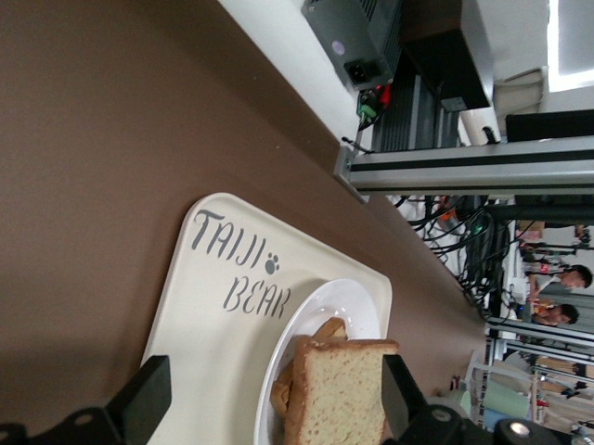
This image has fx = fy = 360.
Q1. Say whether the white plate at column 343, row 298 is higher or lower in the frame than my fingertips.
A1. Higher

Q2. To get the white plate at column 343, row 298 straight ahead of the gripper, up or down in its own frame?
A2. Down

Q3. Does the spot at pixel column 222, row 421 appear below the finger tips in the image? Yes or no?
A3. Yes

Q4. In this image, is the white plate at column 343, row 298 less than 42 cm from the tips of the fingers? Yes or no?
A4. Yes

